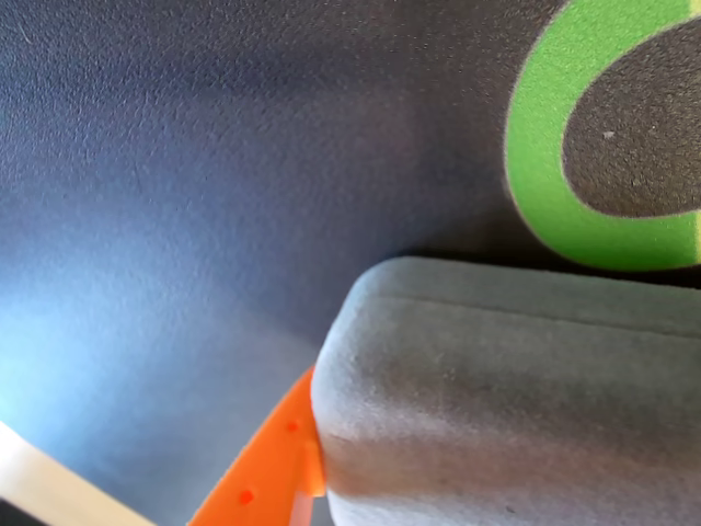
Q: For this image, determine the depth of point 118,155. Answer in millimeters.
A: Around 97 millimeters
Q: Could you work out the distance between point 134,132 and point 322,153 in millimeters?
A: Around 67 millimeters
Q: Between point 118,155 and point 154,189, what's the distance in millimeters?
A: Around 16 millimeters
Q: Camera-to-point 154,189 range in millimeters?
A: Around 100 millimeters
